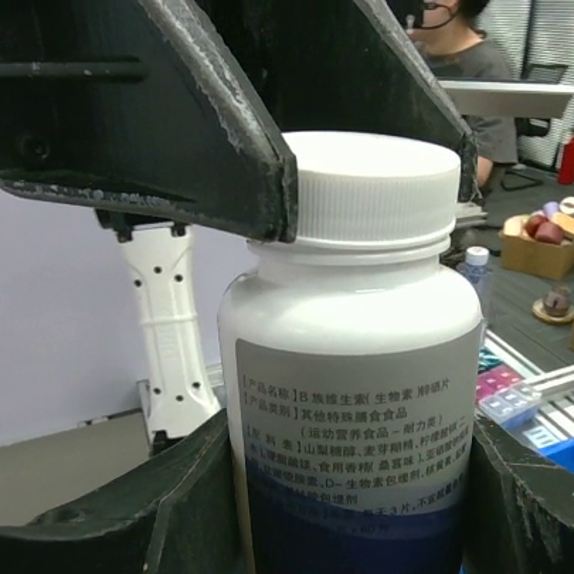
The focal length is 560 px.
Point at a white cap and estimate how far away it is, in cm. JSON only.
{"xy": [374, 192], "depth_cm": 8.1}
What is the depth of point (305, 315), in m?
0.09
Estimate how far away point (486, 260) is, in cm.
83.7
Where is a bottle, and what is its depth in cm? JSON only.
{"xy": [349, 333], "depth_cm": 8.5}
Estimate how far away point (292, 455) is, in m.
0.09
